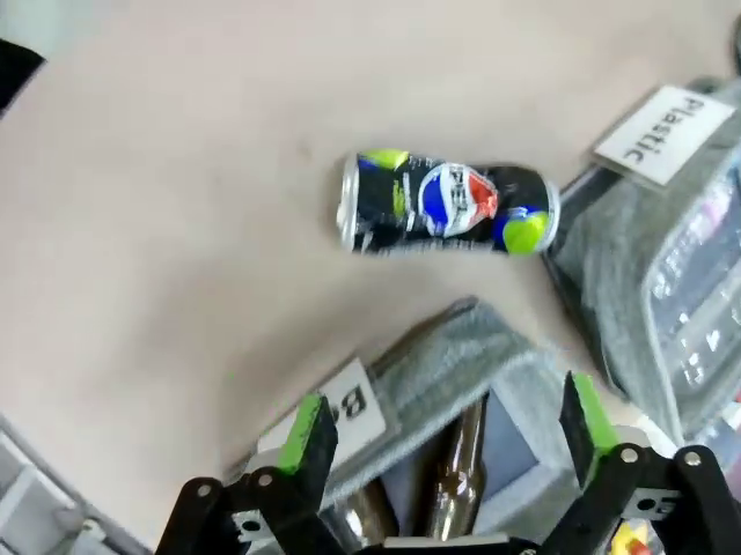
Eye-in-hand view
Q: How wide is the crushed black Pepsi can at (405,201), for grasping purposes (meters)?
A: 0.052 meters
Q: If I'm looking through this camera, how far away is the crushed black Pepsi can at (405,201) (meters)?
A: 0.228 meters
